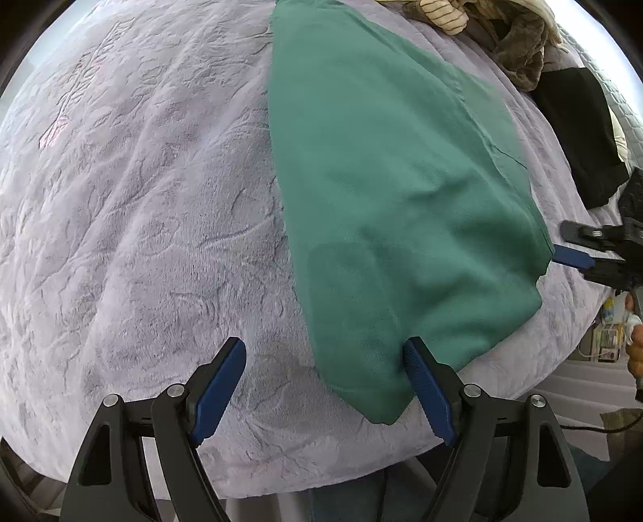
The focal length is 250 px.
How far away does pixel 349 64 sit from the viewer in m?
0.12

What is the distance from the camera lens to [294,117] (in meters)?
0.12

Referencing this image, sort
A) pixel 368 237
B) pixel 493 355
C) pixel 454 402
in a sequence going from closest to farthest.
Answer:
pixel 454 402 → pixel 368 237 → pixel 493 355

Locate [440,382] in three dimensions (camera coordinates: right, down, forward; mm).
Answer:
(43, 40, 76)

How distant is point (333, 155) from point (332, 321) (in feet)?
0.27

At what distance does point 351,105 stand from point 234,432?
0.708 ft

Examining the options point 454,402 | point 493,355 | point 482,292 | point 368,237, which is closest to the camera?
point 454,402

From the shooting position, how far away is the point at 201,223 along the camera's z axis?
0.14 metres

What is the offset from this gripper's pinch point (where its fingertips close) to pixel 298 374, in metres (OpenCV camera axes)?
(-0.015, 0.030, 0.019)

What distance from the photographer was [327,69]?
11.9cm

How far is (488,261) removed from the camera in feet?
0.49

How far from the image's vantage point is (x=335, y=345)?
114mm

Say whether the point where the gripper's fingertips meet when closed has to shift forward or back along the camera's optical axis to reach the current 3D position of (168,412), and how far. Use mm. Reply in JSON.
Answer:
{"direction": "back", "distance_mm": 74}

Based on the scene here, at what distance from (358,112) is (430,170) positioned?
0.06 metres

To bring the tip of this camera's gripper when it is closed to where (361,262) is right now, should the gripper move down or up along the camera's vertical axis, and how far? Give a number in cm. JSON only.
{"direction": "up", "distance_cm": 4.0}

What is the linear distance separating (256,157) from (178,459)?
0.568 ft

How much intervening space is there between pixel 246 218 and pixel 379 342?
109 mm

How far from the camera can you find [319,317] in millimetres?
116

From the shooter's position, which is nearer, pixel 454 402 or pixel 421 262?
pixel 454 402

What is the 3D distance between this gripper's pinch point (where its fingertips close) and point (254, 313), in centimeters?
4.5

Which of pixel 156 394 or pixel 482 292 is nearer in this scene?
pixel 156 394

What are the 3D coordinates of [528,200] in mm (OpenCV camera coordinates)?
(205, -72, 174)

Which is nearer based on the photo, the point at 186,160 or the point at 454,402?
the point at 454,402

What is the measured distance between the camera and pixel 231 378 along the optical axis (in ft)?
0.31

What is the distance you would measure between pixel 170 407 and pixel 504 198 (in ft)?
0.80

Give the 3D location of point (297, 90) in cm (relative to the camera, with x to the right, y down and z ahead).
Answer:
(-1.5, -11.2, 12.2)

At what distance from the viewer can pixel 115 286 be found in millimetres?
124
